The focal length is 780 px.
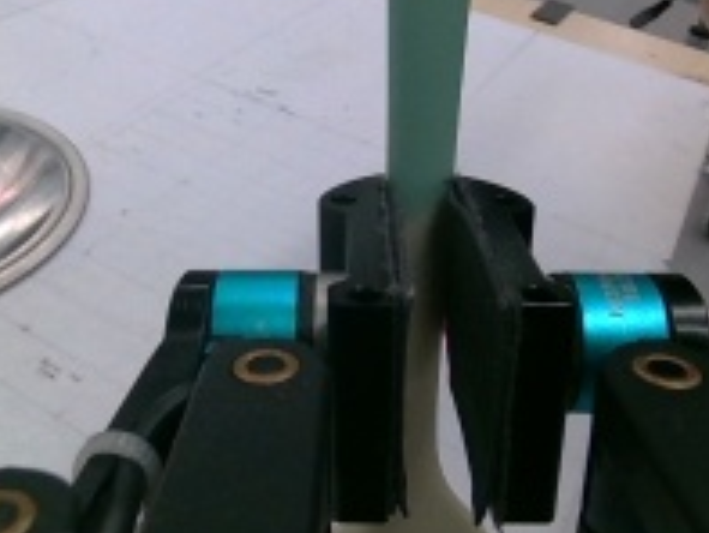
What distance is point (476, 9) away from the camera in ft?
1.84

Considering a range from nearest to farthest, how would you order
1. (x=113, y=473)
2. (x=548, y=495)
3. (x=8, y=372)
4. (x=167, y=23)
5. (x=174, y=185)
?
1. (x=113, y=473)
2. (x=548, y=495)
3. (x=8, y=372)
4. (x=174, y=185)
5. (x=167, y=23)

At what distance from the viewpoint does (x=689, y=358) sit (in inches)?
2.90

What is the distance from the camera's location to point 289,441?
0.203 feet

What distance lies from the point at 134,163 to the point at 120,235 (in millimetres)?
50

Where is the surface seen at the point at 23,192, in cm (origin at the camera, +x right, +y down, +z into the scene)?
(-13.3, -3.0, 30.9)

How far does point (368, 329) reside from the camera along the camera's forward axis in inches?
3.11

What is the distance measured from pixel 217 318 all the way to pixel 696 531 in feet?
0.16

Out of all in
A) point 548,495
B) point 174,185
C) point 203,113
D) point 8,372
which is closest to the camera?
point 548,495

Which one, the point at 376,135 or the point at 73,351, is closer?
the point at 73,351

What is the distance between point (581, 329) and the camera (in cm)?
8.0

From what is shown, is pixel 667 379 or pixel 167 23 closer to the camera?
pixel 667 379

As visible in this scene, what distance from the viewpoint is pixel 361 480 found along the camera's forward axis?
82 millimetres

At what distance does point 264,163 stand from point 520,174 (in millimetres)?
121

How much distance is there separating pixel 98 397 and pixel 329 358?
0.605ft

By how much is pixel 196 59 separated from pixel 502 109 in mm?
169

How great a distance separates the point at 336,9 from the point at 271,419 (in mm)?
463

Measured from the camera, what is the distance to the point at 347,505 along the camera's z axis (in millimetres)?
83

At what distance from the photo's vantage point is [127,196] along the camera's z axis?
1.058 feet

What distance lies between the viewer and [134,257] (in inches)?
11.64

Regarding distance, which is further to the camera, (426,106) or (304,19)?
(304,19)

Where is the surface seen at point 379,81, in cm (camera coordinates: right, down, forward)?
(1.4, -10.2, 42.4)

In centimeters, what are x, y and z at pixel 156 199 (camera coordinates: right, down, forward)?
(-8.3, -2.8, 32.3)
